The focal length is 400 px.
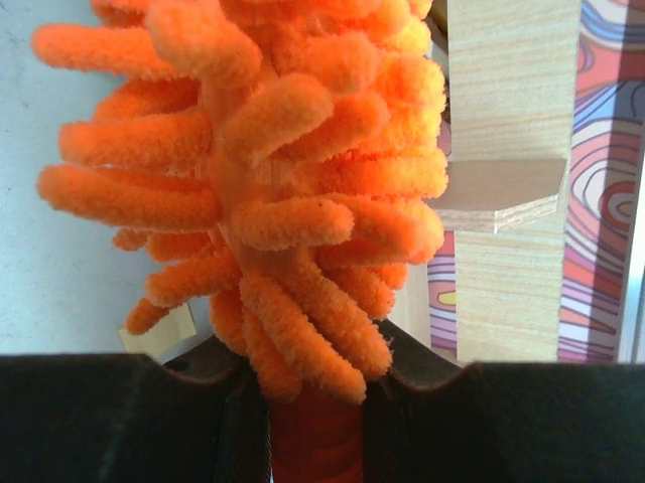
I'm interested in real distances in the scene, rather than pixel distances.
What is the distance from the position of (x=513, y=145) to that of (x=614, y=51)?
12.07 inches

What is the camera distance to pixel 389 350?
0.285 ft

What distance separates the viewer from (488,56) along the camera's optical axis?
28.3cm

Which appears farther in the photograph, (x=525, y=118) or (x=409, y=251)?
(x=525, y=118)

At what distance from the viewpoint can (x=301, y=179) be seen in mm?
78

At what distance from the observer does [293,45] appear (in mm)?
70

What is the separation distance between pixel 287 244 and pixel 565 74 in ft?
0.919

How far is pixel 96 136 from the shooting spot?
7.0cm

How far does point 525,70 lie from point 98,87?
1.156 feet

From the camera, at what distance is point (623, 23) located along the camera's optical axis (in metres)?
0.454

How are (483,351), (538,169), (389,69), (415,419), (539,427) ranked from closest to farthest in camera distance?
(539,427) → (415,419) → (389,69) → (538,169) → (483,351)

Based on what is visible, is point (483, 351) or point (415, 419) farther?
point (483, 351)

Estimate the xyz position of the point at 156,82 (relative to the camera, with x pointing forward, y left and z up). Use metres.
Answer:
(0.078, 0.032, 0.032)

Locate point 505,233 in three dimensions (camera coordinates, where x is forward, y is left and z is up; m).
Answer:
(0.321, -0.148, 0.010)

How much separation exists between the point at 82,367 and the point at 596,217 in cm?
63.3

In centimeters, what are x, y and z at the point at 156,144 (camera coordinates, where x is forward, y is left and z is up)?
(7.3, 3.0, 1.9)

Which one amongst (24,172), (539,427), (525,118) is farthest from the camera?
(24,172)

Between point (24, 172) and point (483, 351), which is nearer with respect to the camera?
point (24, 172)

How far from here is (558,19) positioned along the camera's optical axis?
25.7 cm

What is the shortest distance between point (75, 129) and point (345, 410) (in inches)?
2.99

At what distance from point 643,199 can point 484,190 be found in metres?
0.368

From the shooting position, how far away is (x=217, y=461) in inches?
2.40

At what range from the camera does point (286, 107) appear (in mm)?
66
